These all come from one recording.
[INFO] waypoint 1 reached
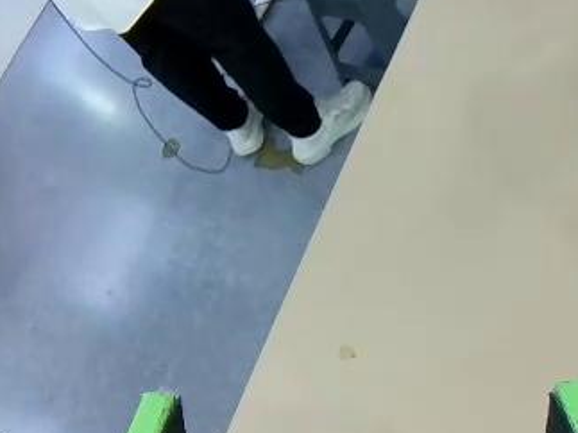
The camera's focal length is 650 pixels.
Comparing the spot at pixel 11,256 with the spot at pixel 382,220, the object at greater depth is the spot at pixel 11,256.
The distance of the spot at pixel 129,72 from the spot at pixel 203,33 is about 131 cm.
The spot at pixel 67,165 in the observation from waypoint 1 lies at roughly 263 cm from the camera.
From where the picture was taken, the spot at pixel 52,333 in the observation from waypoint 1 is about 225 cm away.
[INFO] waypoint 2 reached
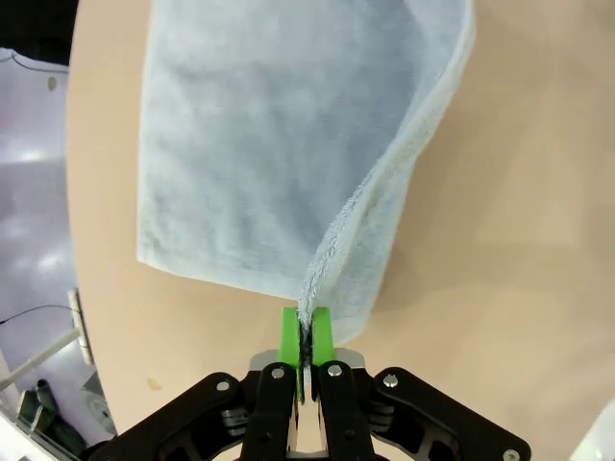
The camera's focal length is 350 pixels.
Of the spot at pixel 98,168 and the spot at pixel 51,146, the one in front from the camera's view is the spot at pixel 98,168.
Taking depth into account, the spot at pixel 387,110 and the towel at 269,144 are 9 cm apart.
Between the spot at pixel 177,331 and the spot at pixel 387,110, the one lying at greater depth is the spot at pixel 177,331.
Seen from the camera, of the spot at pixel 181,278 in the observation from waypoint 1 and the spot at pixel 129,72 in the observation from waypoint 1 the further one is the spot at pixel 129,72 in the observation from waypoint 1.
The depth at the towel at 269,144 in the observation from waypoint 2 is 25 cm.
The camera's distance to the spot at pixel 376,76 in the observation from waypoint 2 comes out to 22 cm.
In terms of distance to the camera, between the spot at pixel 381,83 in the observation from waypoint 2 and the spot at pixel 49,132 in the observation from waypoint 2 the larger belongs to the spot at pixel 49,132 in the observation from waypoint 2.
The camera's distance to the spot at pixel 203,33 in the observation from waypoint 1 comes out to 148 cm.
